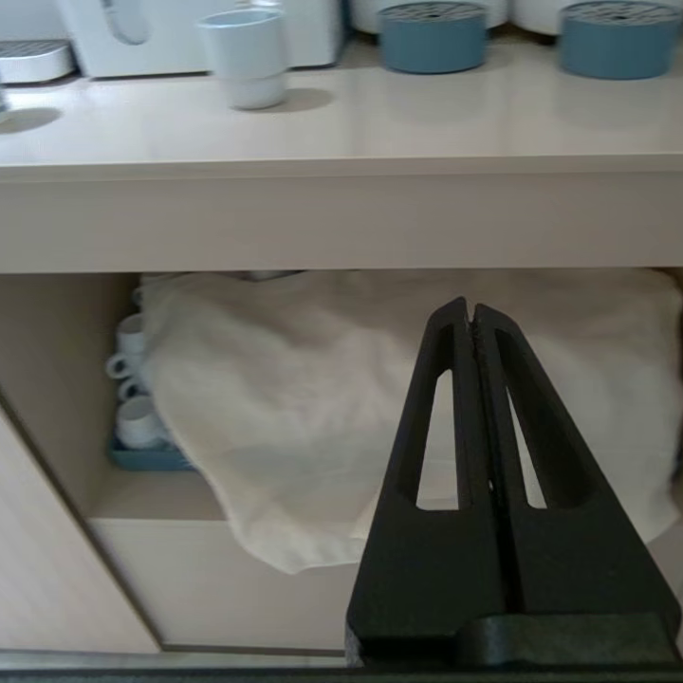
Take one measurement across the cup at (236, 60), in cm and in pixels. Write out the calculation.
True size: about 7.3 cm
Endpoints: (209, 64), (288, 54)
Size in pixels = sqrt((288 - 209)^2 + (64 - 54)^2) = 80 px
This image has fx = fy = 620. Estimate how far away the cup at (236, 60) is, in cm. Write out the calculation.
Depth = focal length * true size / size in pixels = 620 * 7.3 / 80 = 56.6 cm
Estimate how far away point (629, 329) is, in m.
0.789
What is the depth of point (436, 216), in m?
0.525
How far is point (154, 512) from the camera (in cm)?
84.0
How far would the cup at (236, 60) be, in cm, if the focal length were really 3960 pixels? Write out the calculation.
Depth = focal length * true size / size in pixels = 3960 * 7.3 / 80 = 361.4 cm
